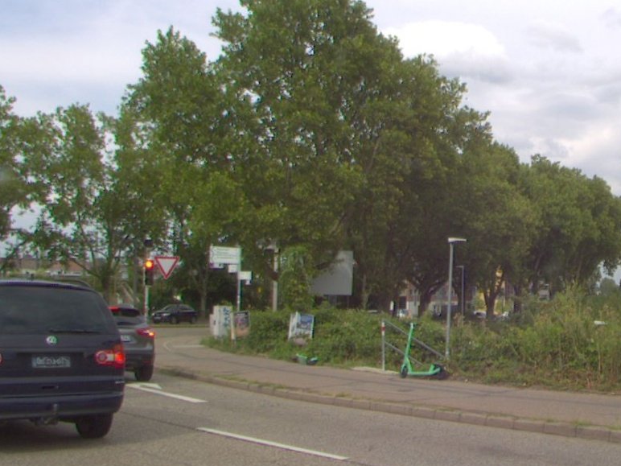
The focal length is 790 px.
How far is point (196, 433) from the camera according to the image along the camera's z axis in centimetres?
992

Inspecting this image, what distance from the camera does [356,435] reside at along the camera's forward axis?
977 cm

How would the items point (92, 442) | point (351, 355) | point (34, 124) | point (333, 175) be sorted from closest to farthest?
point (92, 442), point (351, 355), point (333, 175), point (34, 124)

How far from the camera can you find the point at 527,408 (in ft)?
37.1

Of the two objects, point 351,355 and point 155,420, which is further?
point 351,355

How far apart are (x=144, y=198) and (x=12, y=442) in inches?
2660

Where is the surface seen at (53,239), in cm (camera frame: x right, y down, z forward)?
(-1888, 67, 6614)

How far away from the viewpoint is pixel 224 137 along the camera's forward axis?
47.0 meters

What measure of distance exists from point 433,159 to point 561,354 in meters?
32.9

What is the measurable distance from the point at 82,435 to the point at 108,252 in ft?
208

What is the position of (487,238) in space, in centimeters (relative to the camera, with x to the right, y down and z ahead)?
(1295, 29, 5713)

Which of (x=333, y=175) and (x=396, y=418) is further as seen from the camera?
(x=333, y=175)

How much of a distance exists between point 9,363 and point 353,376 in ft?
31.3

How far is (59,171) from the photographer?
206 ft

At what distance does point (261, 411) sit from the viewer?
12235 mm

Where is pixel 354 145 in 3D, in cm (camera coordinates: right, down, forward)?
(266, -489, 4698)

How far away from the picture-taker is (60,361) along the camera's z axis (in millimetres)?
8797

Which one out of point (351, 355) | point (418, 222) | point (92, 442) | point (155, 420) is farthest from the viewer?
point (418, 222)

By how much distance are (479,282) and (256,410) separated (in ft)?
213

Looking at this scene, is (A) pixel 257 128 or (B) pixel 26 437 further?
(A) pixel 257 128

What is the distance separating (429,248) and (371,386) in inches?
2092

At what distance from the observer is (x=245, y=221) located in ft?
142

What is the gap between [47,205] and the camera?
227 feet
